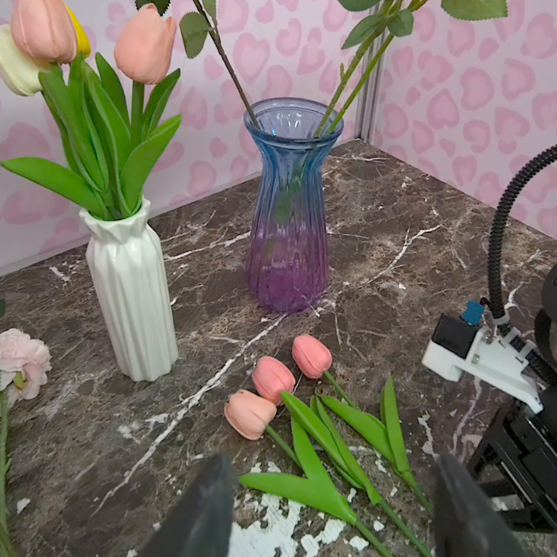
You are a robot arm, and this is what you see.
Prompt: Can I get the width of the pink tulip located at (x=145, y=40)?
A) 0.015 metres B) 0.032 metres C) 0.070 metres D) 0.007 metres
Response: B

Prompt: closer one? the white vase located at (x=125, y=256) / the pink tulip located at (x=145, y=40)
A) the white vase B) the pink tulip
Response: B

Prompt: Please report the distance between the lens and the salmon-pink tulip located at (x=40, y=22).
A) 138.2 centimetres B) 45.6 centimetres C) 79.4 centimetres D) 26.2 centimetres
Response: D

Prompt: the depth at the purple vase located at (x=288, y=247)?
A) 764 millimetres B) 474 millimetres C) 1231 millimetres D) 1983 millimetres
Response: B

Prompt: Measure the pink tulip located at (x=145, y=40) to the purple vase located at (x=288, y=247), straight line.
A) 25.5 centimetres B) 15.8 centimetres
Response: A

